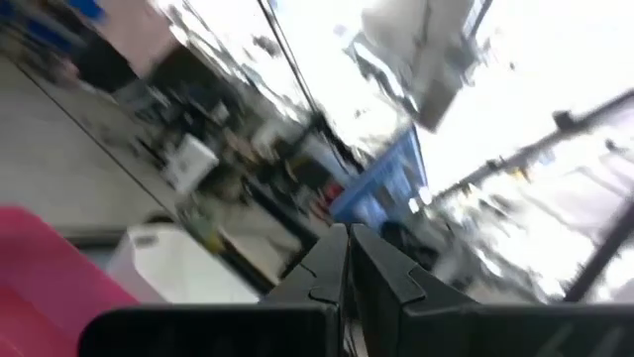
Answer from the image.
Q: farther from camera: the point at x=554, y=193 or the point at x=323, y=339?
A: point at x=554, y=193
Q: Estimate how far the point at x=333, y=28 lies from the point at x=103, y=142 in the physical scene. (Unit: meters) Number only.
A: 2.78
Q: is the point at x=543, y=99 closer than 6.1 metres to the camera
A: yes
Q: So how far away from us is the point at x=327, y=19 in this picture? (Unit: meters) Number only.
A: 3.25
Q: i need the depth for the point at x=533, y=269
(Unit: meters) Number only.
A: 3.31
Q: Is the point at x=103, y=142 out past 1.5 metres from the camera?
A: yes
